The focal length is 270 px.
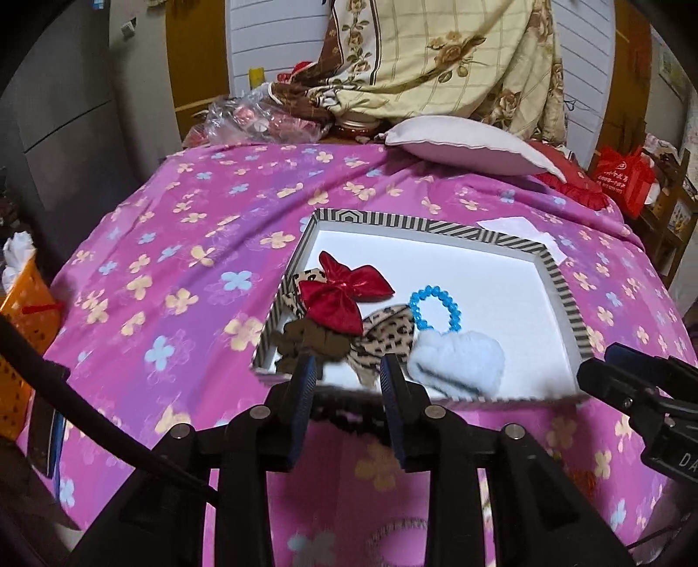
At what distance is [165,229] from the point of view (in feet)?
1.238

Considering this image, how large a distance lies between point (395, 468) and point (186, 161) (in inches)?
29.38

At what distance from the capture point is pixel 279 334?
20.7 centimetres

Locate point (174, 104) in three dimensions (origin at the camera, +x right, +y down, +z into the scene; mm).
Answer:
(-857, -924, 852)

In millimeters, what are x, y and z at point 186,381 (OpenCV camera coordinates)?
(-153, 84, 209)

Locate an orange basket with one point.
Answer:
(22,331)

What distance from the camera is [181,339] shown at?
239mm

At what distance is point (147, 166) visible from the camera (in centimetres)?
112.6

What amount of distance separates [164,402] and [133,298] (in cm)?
15.4

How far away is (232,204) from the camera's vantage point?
0.421m

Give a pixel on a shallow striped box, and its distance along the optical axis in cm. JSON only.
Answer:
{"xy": [562, 287], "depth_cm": 25.9}

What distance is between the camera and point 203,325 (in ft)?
0.834

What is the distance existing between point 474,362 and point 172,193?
0.609 meters

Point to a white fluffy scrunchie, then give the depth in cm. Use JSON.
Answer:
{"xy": [458, 359], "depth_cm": 18.8}

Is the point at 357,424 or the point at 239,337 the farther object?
the point at 239,337

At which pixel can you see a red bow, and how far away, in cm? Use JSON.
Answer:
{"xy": [344, 292], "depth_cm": 24.2}

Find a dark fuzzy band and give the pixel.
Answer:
[349, 414]

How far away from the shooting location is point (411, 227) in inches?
13.09

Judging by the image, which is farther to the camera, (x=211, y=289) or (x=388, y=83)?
(x=388, y=83)

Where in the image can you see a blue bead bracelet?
(433, 307)

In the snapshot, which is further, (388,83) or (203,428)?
(388,83)

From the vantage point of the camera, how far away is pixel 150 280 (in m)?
0.278

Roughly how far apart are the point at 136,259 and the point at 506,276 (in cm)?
54.7
